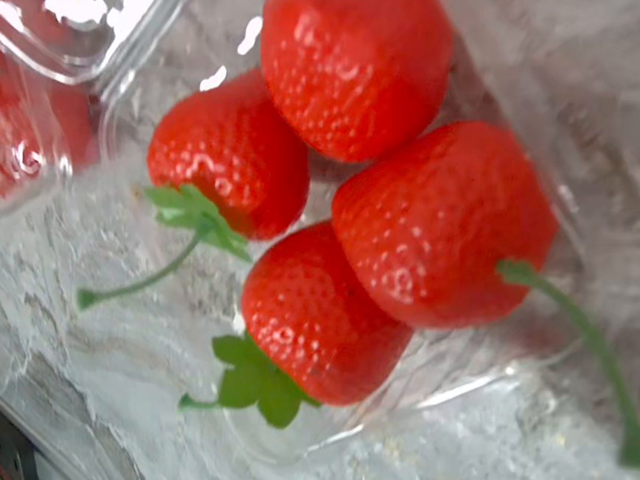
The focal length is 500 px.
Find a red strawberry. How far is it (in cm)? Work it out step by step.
Position in the image: (223, 146)
Endpoints: (187, 97), (273, 237)
Apparent span = √((273 - 187)² + (237 - 97)²) = 164 px
Physical span ≈ 3.7 cm
Depth = focal length × physical span / apparent span = 500 × 3.7 / 164 = 11.3 cm
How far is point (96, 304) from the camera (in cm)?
25.0
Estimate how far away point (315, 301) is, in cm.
10.6
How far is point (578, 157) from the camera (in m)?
0.10
